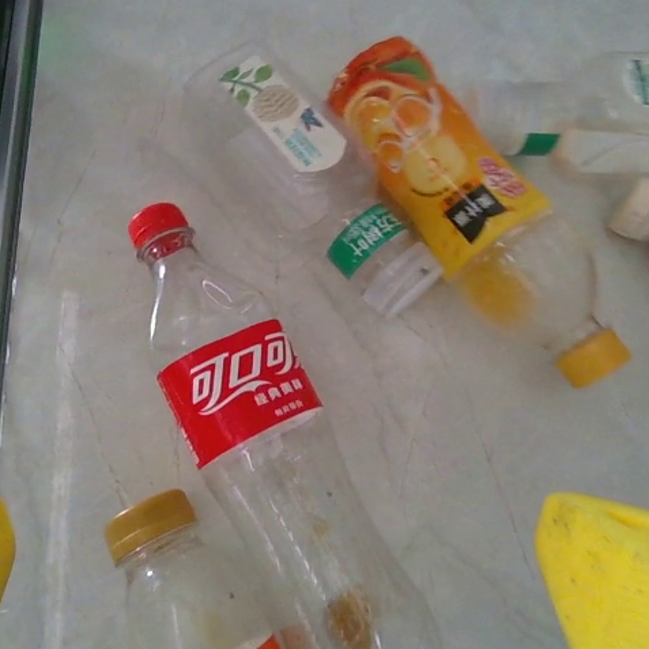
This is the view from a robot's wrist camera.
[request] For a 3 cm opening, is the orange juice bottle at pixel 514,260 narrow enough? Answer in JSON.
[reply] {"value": false}
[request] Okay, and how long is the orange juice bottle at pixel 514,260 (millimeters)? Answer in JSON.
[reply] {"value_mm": 200}
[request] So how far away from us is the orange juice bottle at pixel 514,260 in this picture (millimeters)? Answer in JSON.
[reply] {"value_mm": 255}
